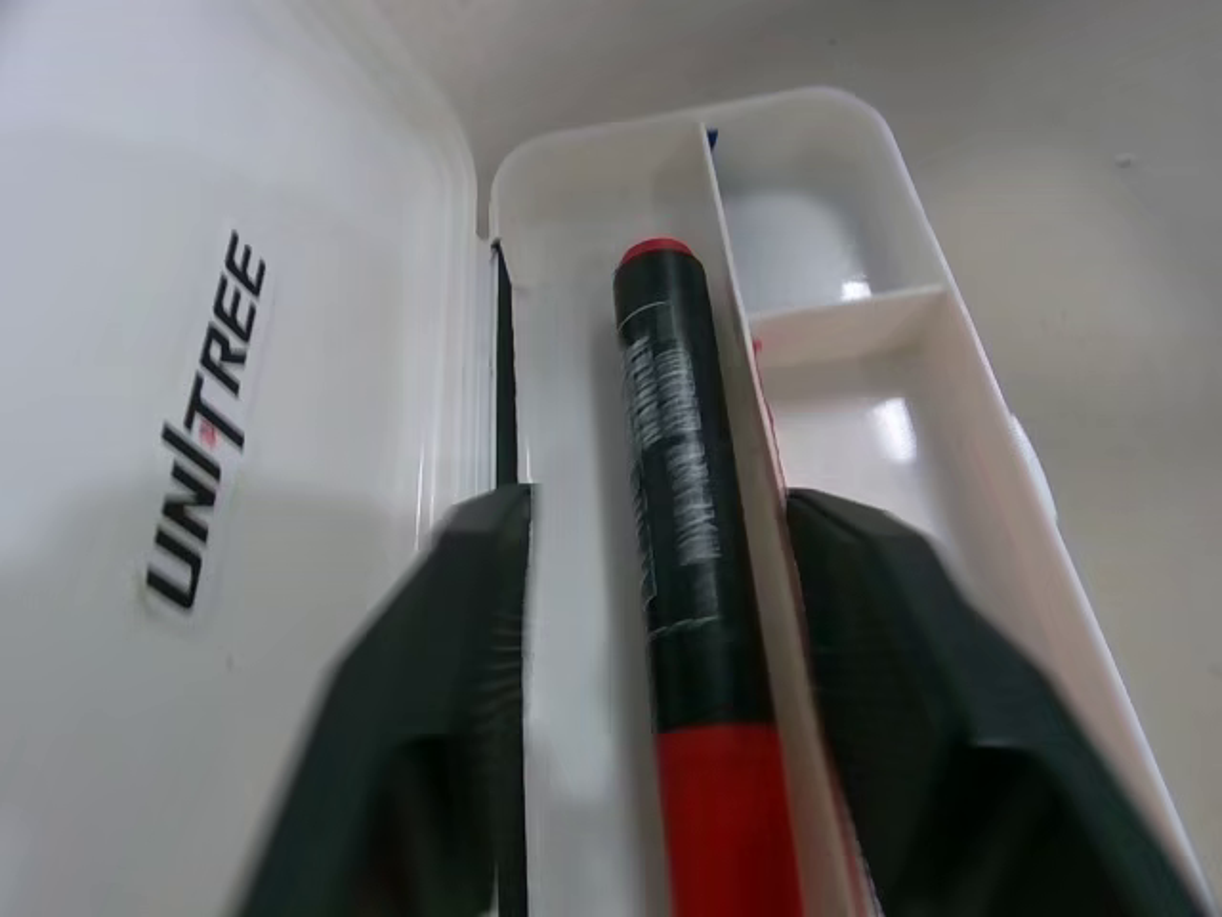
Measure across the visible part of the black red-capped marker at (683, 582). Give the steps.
Real span ≈ 1.7 cm
Endpoints: (642, 587), (751, 575)
Span in pixels = sqrt((751 - 642)^2 + (587 - 575)^2) = 110 px
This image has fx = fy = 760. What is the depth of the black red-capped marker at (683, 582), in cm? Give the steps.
Distance from the camera = focal length * real span / span in pixels = 760 * 1.7 / 110 = 11.7 cm
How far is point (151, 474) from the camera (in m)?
0.09
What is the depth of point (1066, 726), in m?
0.07
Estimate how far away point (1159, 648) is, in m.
0.10
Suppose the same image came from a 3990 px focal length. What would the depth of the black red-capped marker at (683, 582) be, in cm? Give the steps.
Distance from the camera = focal length * real span / span in pixels = 3990 * 1.7 / 110 = 61.7 cm
